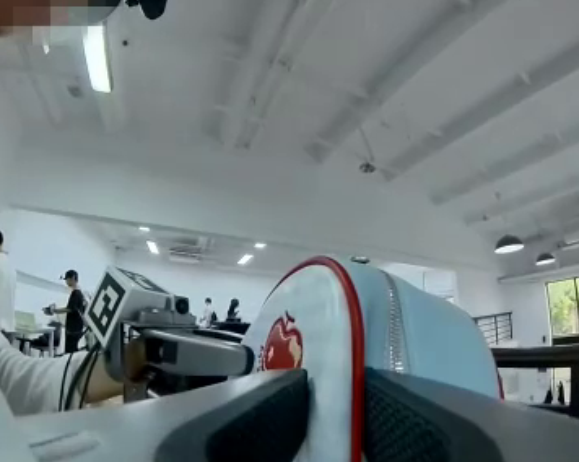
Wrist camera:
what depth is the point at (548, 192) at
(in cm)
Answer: It's roughly 353.2 cm from the lens.
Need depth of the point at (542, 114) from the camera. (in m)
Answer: Estimated at 2.330 m.
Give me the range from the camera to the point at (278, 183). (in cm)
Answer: Around 374.9 cm.
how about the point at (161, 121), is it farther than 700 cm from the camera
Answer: no
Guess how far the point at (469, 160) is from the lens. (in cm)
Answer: That's 366.5 cm.
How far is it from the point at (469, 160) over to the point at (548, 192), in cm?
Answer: About 231.7 cm.
